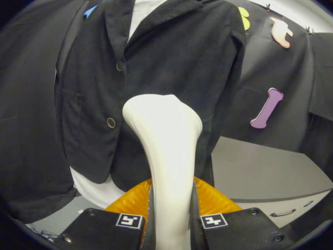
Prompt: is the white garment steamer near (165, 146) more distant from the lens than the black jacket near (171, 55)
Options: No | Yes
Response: No

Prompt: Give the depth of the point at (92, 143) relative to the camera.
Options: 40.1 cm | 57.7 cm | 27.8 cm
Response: 27.8 cm

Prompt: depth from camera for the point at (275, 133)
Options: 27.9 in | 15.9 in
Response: 27.9 in

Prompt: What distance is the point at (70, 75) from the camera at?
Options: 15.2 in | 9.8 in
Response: 9.8 in

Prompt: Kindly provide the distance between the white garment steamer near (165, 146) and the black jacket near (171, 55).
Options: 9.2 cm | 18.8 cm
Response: 18.8 cm

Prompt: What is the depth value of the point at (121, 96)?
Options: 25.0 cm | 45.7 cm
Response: 25.0 cm

